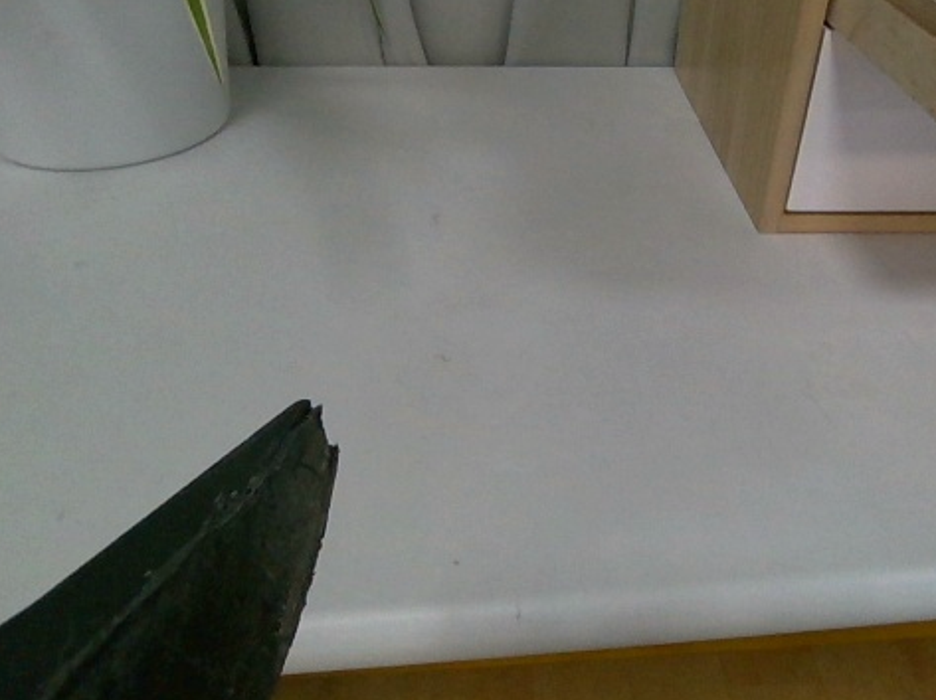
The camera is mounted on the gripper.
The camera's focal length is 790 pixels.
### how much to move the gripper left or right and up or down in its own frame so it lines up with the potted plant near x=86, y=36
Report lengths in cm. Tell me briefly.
You'd move 26.9 cm to the left and 3.1 cm down.

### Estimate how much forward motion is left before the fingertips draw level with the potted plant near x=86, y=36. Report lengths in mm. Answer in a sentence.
The approach-axis offset between the TCP and the potted plant near x=86, y=36 is 349 mm.

